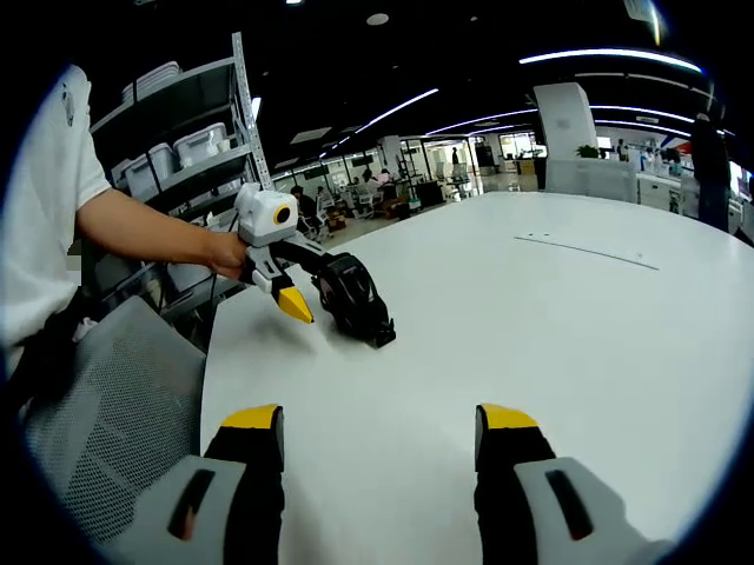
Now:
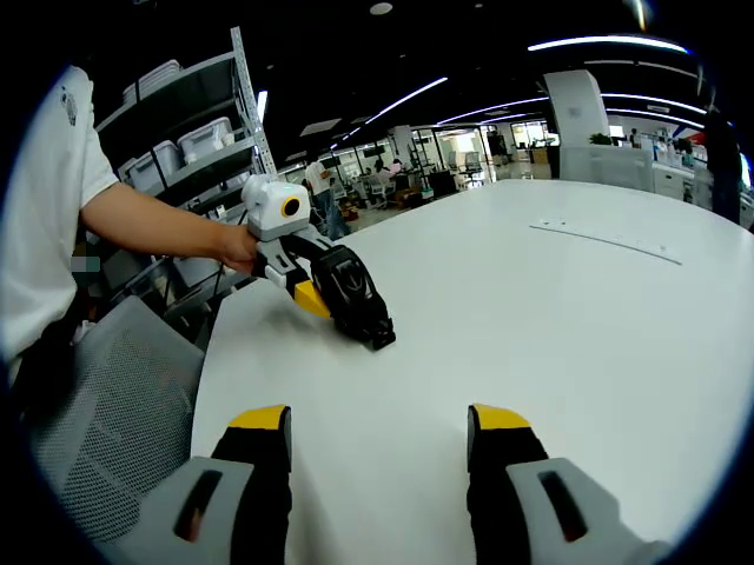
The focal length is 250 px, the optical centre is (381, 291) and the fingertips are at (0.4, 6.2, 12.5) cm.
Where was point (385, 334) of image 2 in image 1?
[388, 332]
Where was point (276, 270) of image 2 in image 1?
[263, 275]
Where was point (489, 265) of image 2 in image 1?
[479, 273]
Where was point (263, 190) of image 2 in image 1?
[256, 198]
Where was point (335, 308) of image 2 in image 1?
[339, 311]
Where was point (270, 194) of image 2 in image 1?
[263, 202]
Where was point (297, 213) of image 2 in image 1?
[288, 221]
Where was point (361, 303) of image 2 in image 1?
[364, 305]
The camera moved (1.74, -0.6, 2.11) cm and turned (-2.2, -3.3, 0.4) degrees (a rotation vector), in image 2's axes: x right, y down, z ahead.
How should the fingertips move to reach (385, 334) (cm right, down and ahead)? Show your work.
Same point in image 1: (388, 332)
Lens distortion: small
Corrected for the turn = (388, 332) rotated by (2.2, 3.3, -0.4) degrees = (403, 322)
Disparity in x = 403 − 385 = 18 px
Pixels from centre = 403 − 381 = 22 px
Depth = (focal length × move right − pixels from centre × move ahead) / disparity = (250 × 1.74 − 22 × 2.11) / 18 = (435 − 46.42) / 18 = 388.58 / 18 = 21.6 cm
Right of the camera = (x − centre x) × depth / focal length = (385 − 381) × 21.6 / 250 = 0.3 cm
Down from the camera = (y − centre y) × depth / focal length = (334 − 291) × 21.6 / 250 = 3.7 cm
From the fingertips = (right, down, depth) − fingertips = (0.3, 3.7, 21.6) − (0.4, 6.2, 12.5) = (-0.1, -2.5, 9.1) cm
Would closing now pinch that exact spot? no
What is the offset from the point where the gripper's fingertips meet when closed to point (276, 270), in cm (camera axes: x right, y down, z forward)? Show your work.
Same point in image 1: (263, 275)
Lens distortion: small
Corrected for the turn = (263, 275) rotated by (2.2, 3.3, -0.4) degrees = (280, 267)
Disparity in x = 280 − 276 = 4 px, too small to triangulate
Depth ≈ 27.2 cm
Right of the camera ≈ -12.2 cm
Down from the camera ≈ -2.5 cm
From the fingertips = (right, down, depth) − fingertips = (-12.2, -2.5, 27.2) − (0.4, 6.2, 12.5) = (-12.6, -8.7, 14.7) cm
Would closing now pinch that exact spot? no
